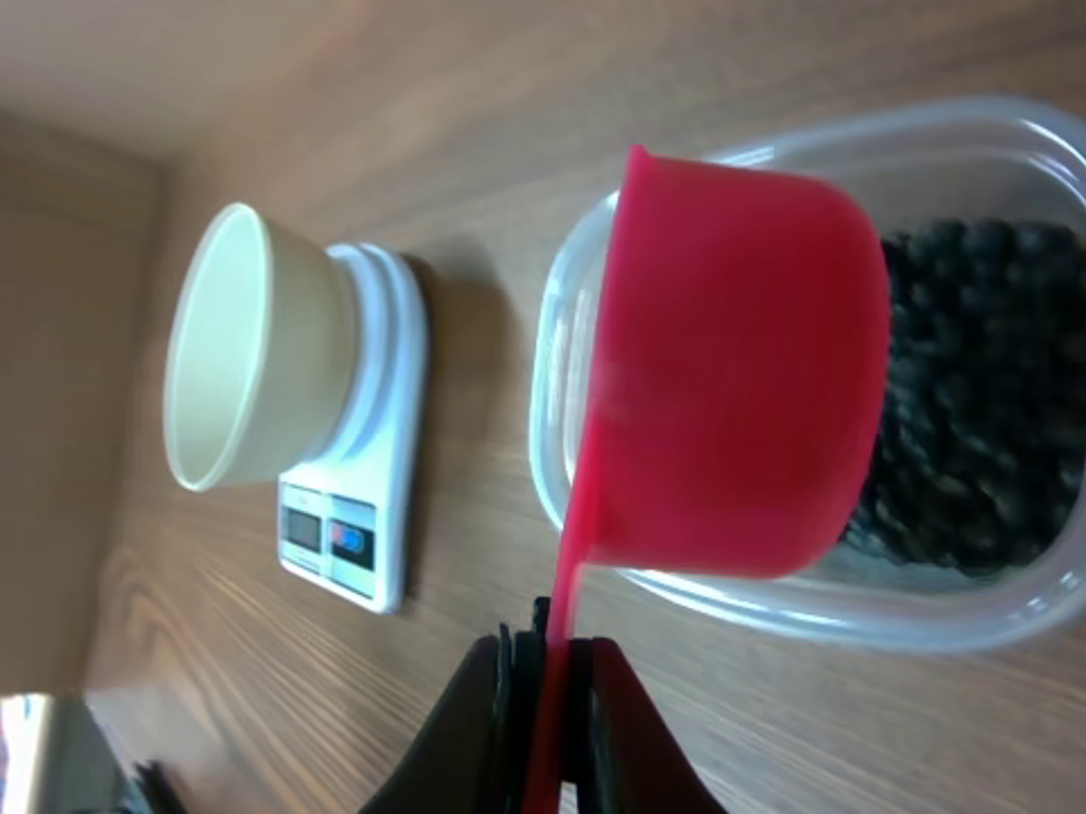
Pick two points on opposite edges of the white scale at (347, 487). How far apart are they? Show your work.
Actual size ≈ 21.4 cm
Edges: (334, 591), (371, 247)
Size in the image = √((371 - 334)² + (591 - 247)²) = 346 px
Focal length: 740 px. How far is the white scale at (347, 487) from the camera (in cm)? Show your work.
Distance from the camera = focal length · actual size / size in the image = 740 · 21.4 / 346 = 45.8 cm
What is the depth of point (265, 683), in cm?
56.3
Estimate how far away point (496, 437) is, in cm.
38.1
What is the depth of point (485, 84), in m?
0.437
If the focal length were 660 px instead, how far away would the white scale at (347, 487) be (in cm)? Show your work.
Distance from the camera = focal length · actual size / size in the image = 660 · 21.4 / 346 = 40.8 cm
